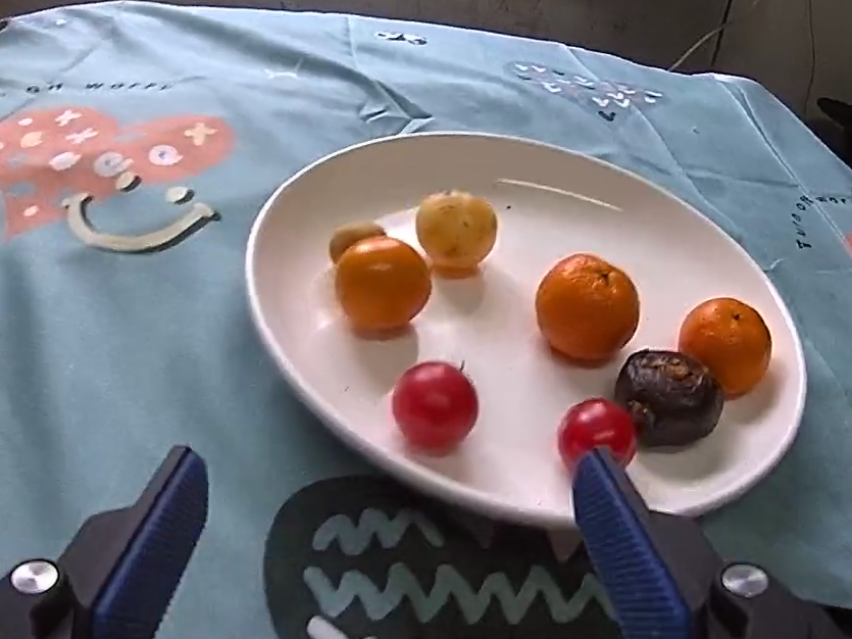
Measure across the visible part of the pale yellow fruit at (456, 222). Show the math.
Real span ≈ 4.0 cm
Opposite edges: (450, 192), (467, 276)
Span in pixels = √((467 - 450)² + (276 - 192)²) = 86 px
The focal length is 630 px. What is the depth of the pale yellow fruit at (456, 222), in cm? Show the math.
Depth = focal length · real span / span in pixels = 630 · 4.0 / 86 = 29.3 cm
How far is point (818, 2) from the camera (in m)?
1.019
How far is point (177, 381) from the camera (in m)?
0.225
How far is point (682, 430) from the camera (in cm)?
21.6
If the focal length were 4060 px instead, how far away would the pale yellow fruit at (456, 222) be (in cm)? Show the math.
Depth = focal length · real span / span in pixels = 4060 · 4.0 / 86 = 188.8 cm
